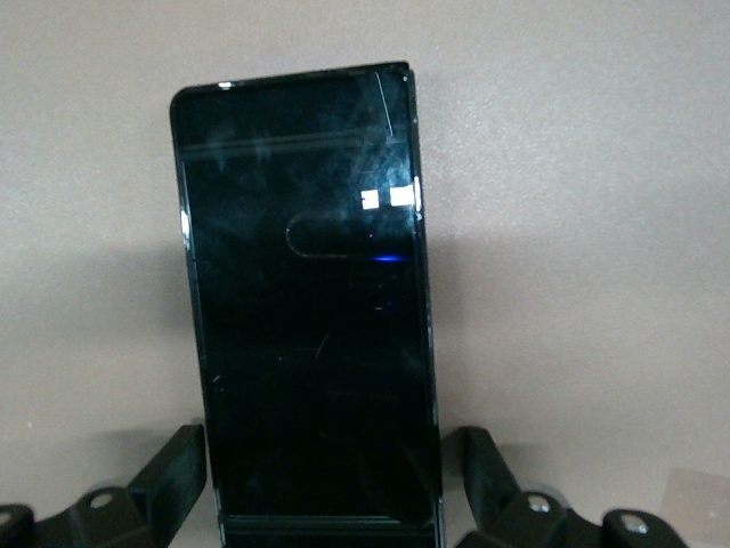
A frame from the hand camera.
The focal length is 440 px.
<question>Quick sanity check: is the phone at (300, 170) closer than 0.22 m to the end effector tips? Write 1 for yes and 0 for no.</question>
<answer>1</answer>
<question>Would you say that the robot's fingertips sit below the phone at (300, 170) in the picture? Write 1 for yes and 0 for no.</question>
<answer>1</answer>
